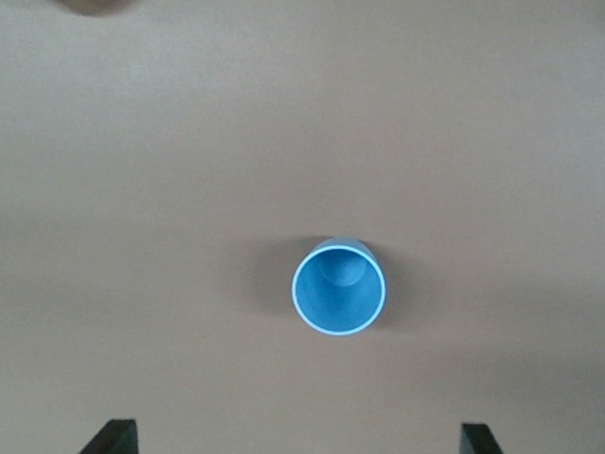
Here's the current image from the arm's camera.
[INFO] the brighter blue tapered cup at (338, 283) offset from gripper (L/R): 0.013 m to the right.
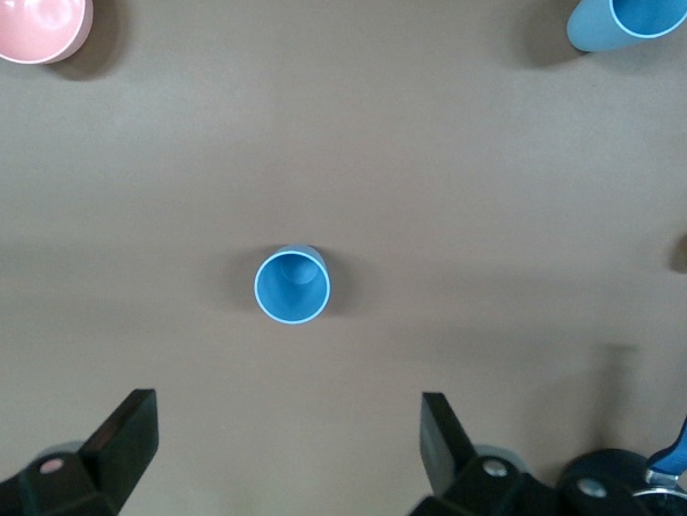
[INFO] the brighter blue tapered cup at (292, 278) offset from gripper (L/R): 0.023 m to the left.
